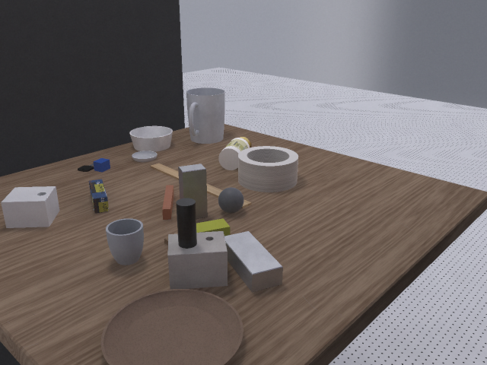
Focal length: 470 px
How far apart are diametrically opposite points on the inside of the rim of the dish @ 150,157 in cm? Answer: 4.8
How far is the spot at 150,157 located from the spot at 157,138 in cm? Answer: 4.7
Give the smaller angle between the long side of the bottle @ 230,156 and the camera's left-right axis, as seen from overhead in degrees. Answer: 76
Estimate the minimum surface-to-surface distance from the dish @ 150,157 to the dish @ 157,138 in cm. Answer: 1.5
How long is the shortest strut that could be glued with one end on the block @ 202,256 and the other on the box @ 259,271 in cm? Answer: 0.6
